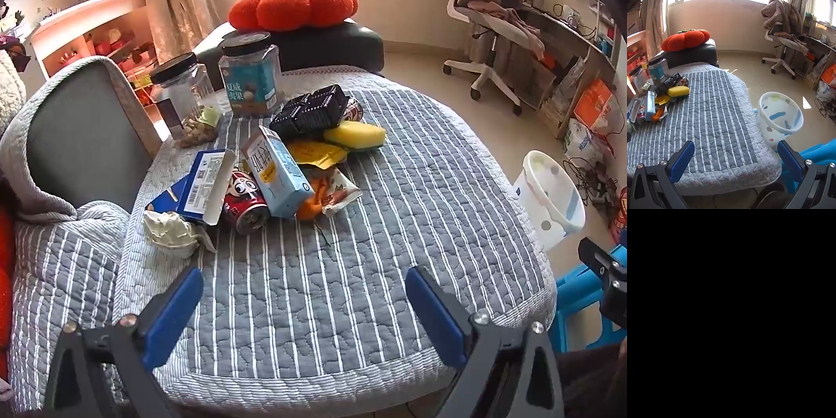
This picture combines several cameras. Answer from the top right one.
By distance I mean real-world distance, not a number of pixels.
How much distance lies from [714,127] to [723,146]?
71 millimetres

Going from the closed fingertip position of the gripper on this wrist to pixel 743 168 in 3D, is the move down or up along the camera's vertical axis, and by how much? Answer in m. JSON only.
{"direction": "down", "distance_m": 0.118}

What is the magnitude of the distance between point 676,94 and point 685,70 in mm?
279

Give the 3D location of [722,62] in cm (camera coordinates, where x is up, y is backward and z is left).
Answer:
(58.4, -129.7, 12.4)

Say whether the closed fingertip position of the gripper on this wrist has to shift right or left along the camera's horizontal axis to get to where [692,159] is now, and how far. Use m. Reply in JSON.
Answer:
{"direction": "left", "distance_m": 0.117}

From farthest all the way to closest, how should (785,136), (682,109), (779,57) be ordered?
(779,57), (682,109), (785,136)

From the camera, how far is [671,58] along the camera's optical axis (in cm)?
54.9

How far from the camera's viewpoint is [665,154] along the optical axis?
0.220 meters

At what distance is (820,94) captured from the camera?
90.8cm

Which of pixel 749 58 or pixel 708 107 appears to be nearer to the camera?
pixel 708 107

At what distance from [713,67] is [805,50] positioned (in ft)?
3.644

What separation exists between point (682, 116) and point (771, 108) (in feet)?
1.230

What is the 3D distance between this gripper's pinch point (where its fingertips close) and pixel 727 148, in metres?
0.150

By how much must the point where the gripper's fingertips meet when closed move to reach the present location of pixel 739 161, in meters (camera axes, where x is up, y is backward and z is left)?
(-0.101, -0.106, -0.014)

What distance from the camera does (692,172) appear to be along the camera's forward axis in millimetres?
200

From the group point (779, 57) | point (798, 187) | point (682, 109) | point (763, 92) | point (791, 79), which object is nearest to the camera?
point (798, 187)

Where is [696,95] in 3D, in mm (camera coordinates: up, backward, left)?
(41, -401, 148)

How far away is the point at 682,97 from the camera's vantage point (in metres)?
0.387

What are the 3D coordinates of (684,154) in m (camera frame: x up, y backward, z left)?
(-0.050, -0.084, 0.049)

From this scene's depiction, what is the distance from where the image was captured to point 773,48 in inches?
60.87

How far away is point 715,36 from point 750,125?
159.2 cm

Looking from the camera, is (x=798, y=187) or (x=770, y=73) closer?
(x=798, y=187)

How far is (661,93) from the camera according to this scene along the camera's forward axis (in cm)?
35.5

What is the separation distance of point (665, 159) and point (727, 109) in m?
0.271

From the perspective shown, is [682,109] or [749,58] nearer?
[682,109]

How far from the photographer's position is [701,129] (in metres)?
0.291

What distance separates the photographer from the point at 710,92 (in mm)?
412
